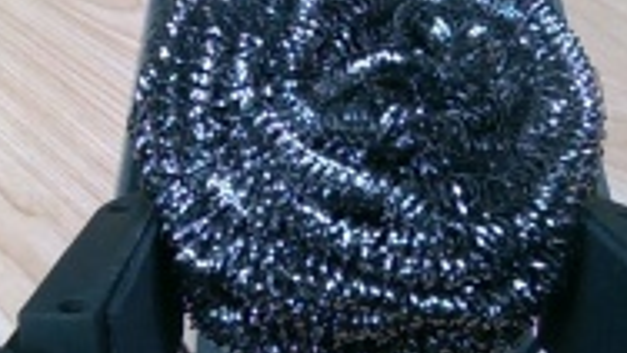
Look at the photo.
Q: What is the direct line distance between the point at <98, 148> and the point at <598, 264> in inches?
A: 8.5 inches
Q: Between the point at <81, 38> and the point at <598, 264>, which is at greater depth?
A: the point at <81, 38>
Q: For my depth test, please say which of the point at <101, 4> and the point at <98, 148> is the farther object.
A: the point at <101, 4>
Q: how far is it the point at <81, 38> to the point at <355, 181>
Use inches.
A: 9.6 inches
